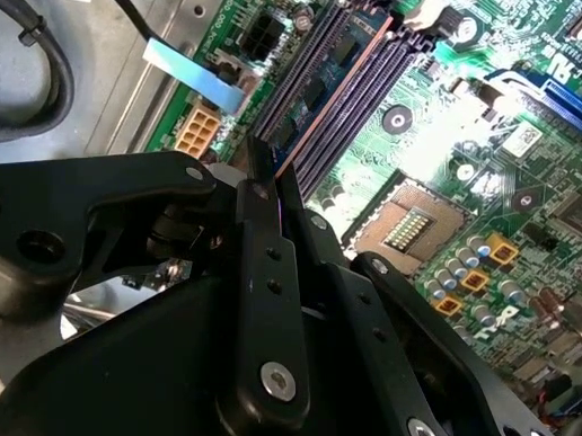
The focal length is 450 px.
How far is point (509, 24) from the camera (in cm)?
15.9
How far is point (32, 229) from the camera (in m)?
0.07
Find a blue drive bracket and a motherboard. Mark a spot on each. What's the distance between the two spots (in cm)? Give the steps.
Blue drive bracket: at (159, 54), depth ≈ 14.4 cm
Motherboard: at (415, 60), depth ≈ 16.3 cm
Offset in the image plane ≈ 9.0 cm
Depth offset = 16.3 - 14.4 = 1.9 cm
Total distance = √(offset in the image plane² + depth offset²) = √(9.0² + 1.9²) = 9.2 cm
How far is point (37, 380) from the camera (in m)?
0.06
